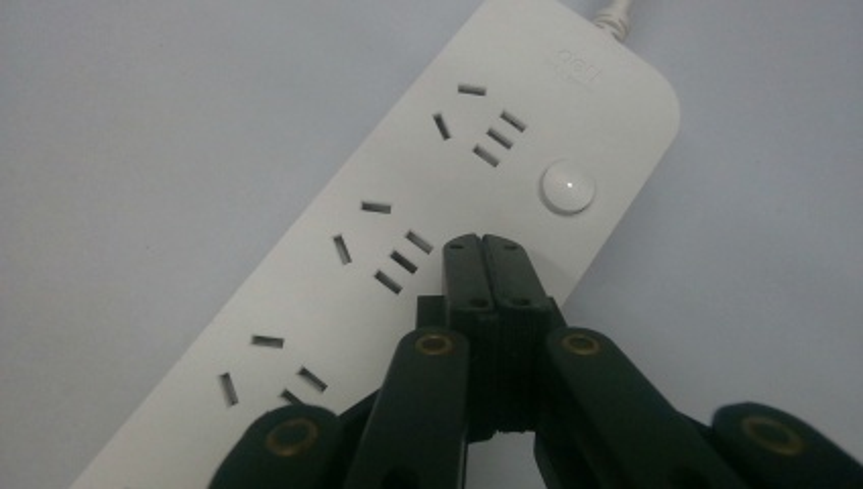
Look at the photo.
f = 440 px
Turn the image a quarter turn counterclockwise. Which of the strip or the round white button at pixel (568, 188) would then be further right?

The strip.

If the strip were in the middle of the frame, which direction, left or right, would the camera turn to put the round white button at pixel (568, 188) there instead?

Right.

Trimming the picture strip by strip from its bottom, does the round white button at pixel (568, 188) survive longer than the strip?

Yes.

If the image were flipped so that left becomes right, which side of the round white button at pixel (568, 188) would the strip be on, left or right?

Right.

